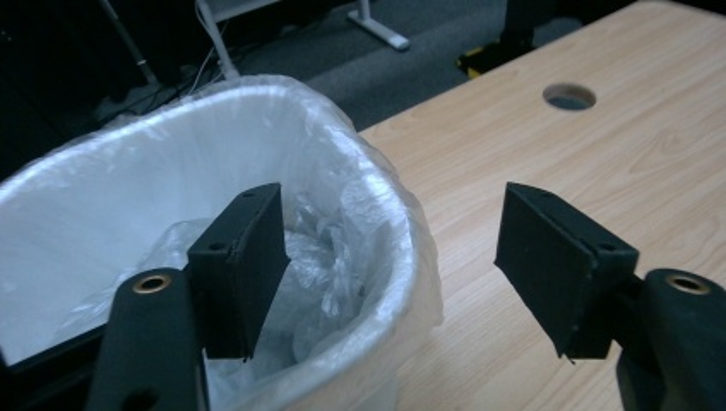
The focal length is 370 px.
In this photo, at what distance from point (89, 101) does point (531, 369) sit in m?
2.044

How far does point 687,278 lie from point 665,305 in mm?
11

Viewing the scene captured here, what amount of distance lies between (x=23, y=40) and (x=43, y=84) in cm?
16.1

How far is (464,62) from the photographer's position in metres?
1.521

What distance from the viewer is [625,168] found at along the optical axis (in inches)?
12.01

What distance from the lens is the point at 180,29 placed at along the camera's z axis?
1674mm

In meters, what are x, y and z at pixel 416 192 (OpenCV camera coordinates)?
(0.045, -0.011, 0.314)

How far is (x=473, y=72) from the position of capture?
1478mm

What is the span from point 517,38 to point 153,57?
1.568 m

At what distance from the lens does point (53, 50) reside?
147.7 centimetres

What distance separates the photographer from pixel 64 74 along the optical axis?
4.848 feet

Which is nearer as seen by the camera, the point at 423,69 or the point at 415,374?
the point at 415,374

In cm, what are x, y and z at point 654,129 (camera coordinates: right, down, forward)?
(26.2, -6.9, 33.1)

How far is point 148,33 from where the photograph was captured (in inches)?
63.27

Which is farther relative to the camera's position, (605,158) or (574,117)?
(574,117)

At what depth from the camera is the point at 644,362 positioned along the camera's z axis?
2.51 inches

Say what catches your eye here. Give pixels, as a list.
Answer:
- thin clear bag (129, 196)

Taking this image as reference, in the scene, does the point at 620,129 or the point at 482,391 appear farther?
the point at 620,129
